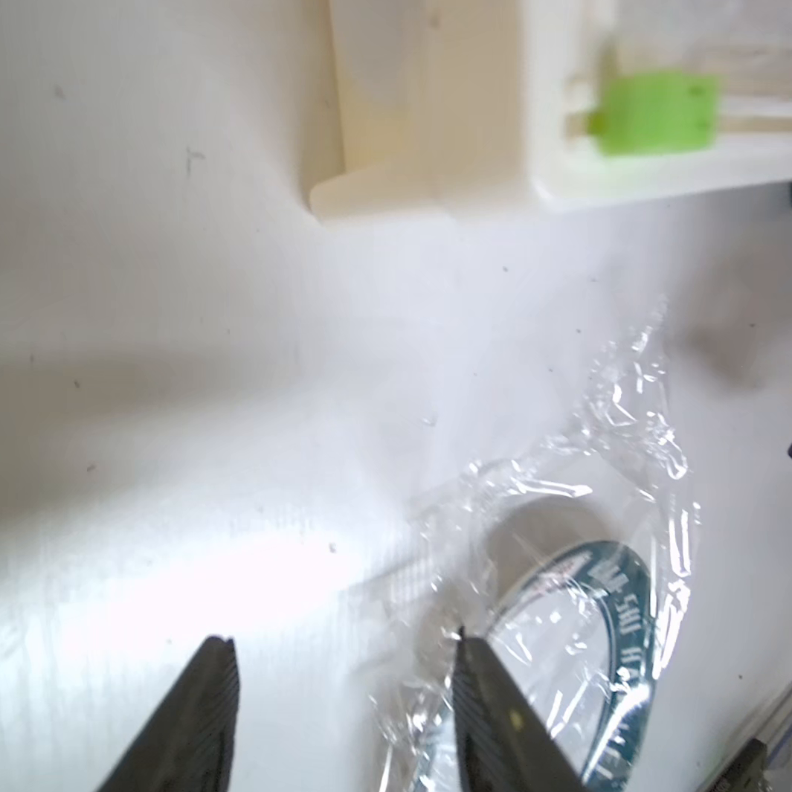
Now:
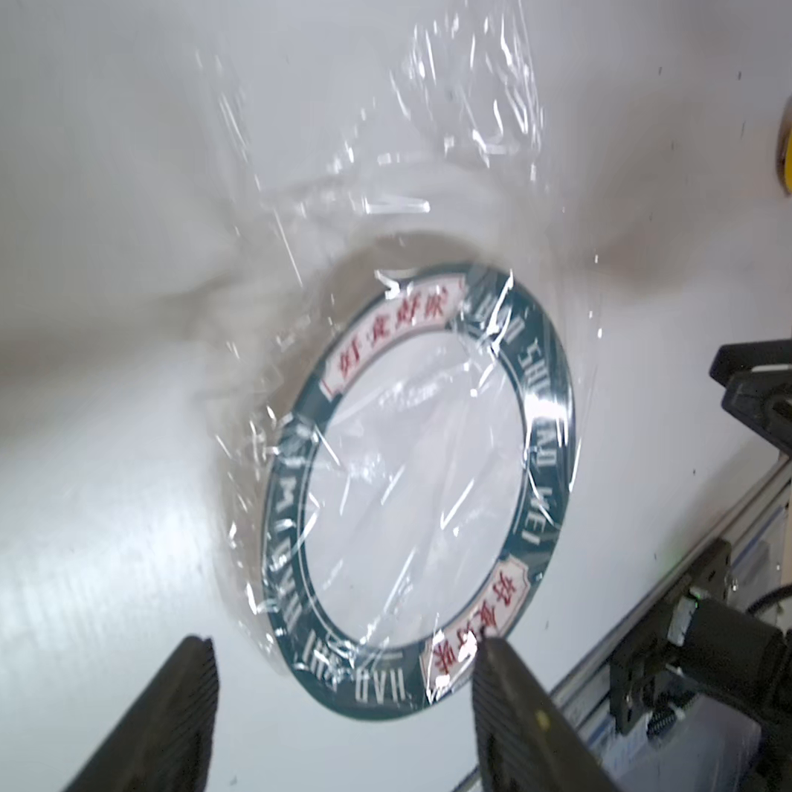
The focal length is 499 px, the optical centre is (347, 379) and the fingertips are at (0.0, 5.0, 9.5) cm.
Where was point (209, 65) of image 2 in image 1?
[418, 387]
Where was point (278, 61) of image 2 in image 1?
[468, 375]
